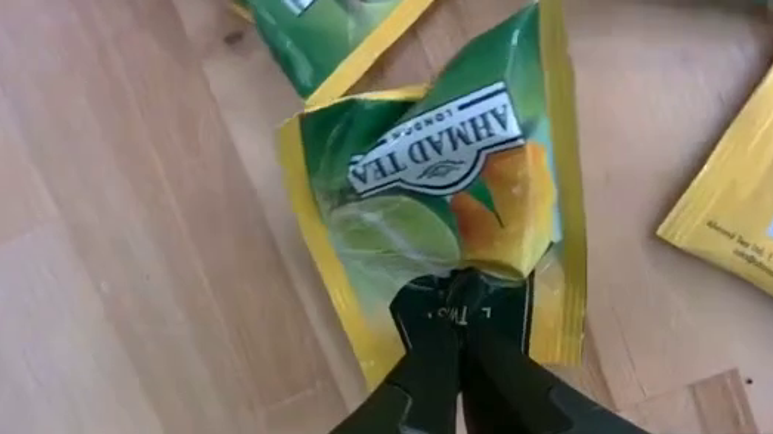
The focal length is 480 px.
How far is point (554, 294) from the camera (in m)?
0.100
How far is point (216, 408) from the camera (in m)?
0.109
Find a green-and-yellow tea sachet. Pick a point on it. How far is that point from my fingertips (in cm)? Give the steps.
Where the fingertips would meet: at (465, 345), depth: about 10.9 cm
Green-and-yellow tea sachet: at (433, 169), depth: about 9.0 cm
Forward = object depth - fingertip depth = 9.0 - 10.9 = -1.9 cm
Right of the fingertips: about -0.8 cm
Down from the fingertips: about -3.6 cm
Distance = sqrt(forward^2 + right^2 + down^2) = sqrt((-1.9)^2 + (-0.8)^2 + (-3.6)^2) = 4.1 cm
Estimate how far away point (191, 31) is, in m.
0.097
